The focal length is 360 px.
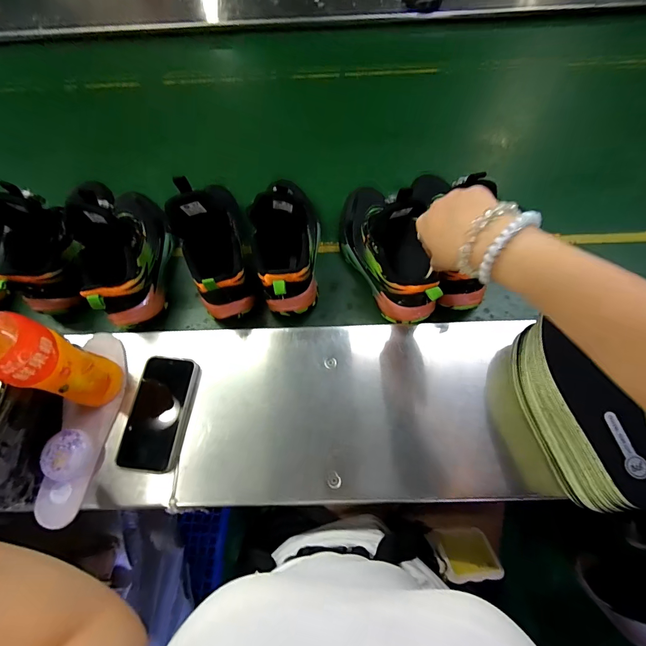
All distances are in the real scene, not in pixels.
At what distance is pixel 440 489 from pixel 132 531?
27.66 inches

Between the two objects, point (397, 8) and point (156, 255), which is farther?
point (397, 8)

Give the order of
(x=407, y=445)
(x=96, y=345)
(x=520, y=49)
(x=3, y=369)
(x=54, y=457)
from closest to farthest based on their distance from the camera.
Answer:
(x=3, y=369) → (x=54, y=457) → (x=96, y=345) → (x=407, y=445) → (x=520, y=49)

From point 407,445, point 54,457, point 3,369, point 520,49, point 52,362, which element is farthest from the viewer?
point 520,49

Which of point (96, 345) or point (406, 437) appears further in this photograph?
point (406, 437)

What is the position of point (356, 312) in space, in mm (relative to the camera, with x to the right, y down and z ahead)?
(53, -17, 567)

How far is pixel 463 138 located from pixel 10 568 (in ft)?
3.536

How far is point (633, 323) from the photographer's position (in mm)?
253

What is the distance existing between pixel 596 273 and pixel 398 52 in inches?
32.61

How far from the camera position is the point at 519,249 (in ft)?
0.916

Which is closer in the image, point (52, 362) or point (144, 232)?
point (52, 362)

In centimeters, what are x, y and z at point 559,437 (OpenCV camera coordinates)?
(27.6, 13.4, 41.4)

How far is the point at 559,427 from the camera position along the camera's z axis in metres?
0.409

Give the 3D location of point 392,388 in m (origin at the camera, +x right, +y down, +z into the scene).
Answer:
(0.141, 0.133, 0.721)

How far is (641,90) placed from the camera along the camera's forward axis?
90.6cm

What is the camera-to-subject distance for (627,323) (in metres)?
0.255

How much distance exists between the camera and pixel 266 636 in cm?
20.7

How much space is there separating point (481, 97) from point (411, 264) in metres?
0.629

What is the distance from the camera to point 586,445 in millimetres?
373

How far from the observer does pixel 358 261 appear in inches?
22.35

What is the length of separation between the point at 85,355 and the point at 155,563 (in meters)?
0.695

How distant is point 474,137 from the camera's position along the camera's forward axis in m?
0.894

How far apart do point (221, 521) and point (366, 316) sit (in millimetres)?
817
